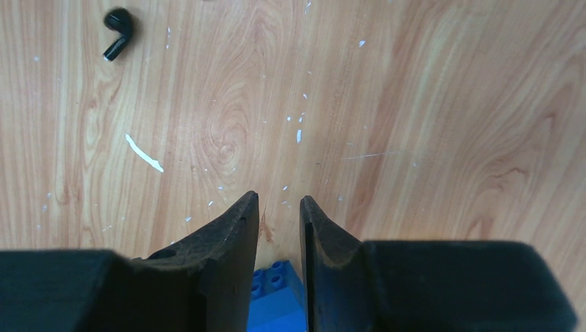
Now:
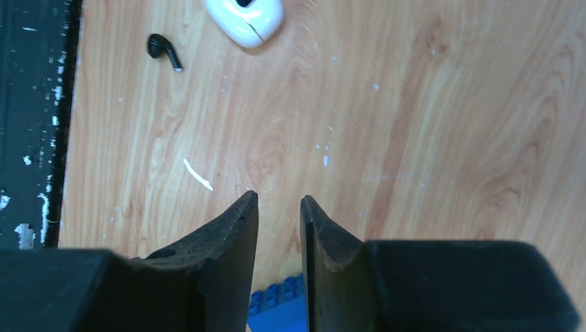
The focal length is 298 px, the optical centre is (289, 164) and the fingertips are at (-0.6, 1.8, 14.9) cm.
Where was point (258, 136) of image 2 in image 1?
[215, 106]
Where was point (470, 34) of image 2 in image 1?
out of view
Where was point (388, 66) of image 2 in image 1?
[378, 15]
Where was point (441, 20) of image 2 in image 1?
out of view
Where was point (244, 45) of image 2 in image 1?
out of view
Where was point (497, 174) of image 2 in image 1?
[503, 152]
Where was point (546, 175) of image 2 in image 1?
[560, 152]
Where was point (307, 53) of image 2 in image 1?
out of view
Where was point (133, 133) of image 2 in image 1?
[59, 102]
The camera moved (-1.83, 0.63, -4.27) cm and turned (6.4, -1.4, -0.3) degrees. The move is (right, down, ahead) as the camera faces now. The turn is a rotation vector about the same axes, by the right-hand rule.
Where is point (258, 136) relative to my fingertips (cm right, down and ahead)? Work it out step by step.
Same point in image 1: (215, 106)
Lens distortion: small
Corrected for the turn = (215, 106) rotated by (-6.4, 1.4, 0.3) degrees = (224, 140)
Parallax in x = 224 - 258 = -34 px
Pixels from centre = 224 - 289 = -65 px
Depth = (focal length * move right - pixels from centre * move ahead) / parallax = (298 * (-1.83) - (-65) * (-4.27)) / (-34) = (-545.34 - 277.55) / (-34) = -822.89 / (-34) = 24.2 cm
Right of the camera = (x - centre x) * depth / focal length = (258 - 289) * 24.2 / 298 = -2.5 cm
Down from the camera = (y - centre y) * depth / focal length = (136 - 164) * 24.2 / 298 = -2.3 cm
From the fingertips = (right, down, depth) - fingertips = (-2.5, -2.3, 24.2) - (-0.6, 1.8, 14.9) = (-1.9, -4.1, 9.3) cm
Between the fingers? no
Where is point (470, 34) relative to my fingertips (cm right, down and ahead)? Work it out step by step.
Same point in image 1: out of view, so can't triangulate
Estimated depth: about 22.7 cm
Right of the camera = (x - centre x) * depth / focal length = (470 - 289) * 22.7 / 298 = 13.8 cm
Down from the camera = (y - centre y) * depth / focal length = (34 - 164) * 22.7 / 298 = -9.9 cm
From the fingertips = (right, down, depth) - fingertips = (13.8, -9.9, 22.7) - (-0.6, 1.8, 14.9) = (14.4, -11.7, 7.8) cm
Between the fingers? no
